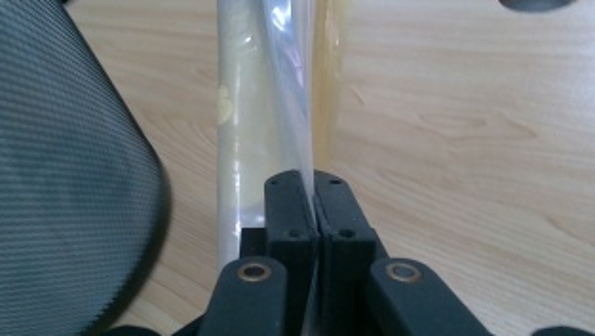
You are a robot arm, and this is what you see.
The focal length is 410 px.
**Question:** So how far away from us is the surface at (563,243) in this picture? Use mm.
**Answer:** 188 mm

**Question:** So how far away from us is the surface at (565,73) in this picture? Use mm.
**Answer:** 249 mm

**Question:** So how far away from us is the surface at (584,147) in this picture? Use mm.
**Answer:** 216 mm

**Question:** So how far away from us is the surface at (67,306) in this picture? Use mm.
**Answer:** 194 mm

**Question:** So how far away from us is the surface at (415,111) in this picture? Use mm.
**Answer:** 260 mm

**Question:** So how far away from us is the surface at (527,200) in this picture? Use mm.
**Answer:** 205 mm

